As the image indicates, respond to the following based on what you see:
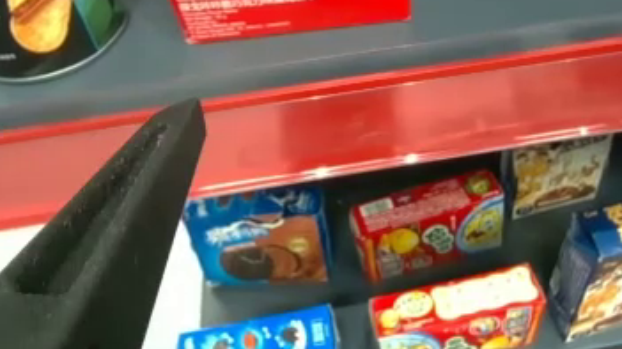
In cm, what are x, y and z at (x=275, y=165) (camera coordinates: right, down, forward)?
(-1.4, -0.4, 24.2)

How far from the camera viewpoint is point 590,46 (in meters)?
0.219

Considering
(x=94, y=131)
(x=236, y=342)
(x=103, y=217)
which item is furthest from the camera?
(x=236, y=342)

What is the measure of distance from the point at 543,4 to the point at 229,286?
0.476 metres

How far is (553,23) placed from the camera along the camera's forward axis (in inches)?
8.80

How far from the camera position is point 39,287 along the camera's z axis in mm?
85

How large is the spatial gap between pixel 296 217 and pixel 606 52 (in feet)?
1.256

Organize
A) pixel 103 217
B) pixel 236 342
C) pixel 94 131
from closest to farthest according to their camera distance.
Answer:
1. pixel 103 217
2. pixel 94 131
3. pixel 236 342

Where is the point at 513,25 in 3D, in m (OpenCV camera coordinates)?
(0.082, -0.061, 0.226)

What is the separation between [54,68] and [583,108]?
0.218 meters

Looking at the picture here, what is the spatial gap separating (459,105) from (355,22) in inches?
2.19

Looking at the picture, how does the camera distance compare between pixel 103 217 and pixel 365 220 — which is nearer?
pixel 103 217

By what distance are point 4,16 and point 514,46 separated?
19.4 cm

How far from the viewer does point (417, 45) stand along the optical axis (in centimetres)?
22.7

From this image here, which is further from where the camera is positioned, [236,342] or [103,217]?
[236,342]

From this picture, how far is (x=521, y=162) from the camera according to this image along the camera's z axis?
55.7cm

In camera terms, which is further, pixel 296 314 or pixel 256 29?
pixel 296 314

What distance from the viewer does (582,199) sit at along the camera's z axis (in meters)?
0.625

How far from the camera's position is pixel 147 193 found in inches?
3.89

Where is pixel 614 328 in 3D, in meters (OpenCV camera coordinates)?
(0.292, 0.149, 0.529)

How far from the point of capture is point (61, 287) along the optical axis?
0.281ft

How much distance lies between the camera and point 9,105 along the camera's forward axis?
24.1 centimetres
